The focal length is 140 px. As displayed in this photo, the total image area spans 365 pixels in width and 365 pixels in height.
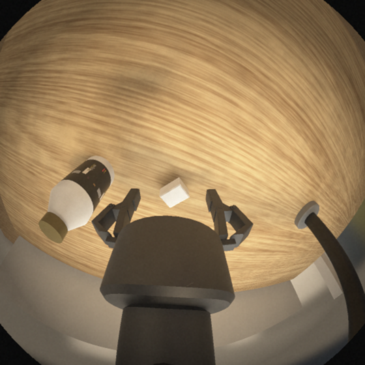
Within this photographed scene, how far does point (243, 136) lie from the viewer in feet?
0.62

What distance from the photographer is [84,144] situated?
17.5 cm

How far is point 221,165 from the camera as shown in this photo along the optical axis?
209 millimetres

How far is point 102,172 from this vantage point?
167 mm

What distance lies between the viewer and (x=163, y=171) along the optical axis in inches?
8.17

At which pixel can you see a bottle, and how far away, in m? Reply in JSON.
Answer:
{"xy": [76, 197], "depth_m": 0.113}

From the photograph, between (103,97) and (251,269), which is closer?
(103,97)

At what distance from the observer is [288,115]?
0.17 meters

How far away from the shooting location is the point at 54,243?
0.29 m

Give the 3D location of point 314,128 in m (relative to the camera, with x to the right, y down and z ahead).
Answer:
(0.257, -0.106, 0.180)

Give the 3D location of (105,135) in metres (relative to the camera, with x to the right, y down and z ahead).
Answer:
(-0.108, -0.066, 0.173)

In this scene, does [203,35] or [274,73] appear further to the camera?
[274,73]

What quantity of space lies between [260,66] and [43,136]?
0.36 m

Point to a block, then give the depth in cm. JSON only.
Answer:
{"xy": [174, 192], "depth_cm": 19.9}

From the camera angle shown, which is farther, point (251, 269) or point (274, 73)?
point (251, 269)

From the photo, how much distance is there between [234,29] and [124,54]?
15.6 cm

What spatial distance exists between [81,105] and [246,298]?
0.99 meters

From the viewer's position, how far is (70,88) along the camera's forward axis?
13.0 cm

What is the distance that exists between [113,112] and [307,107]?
0.32 meters
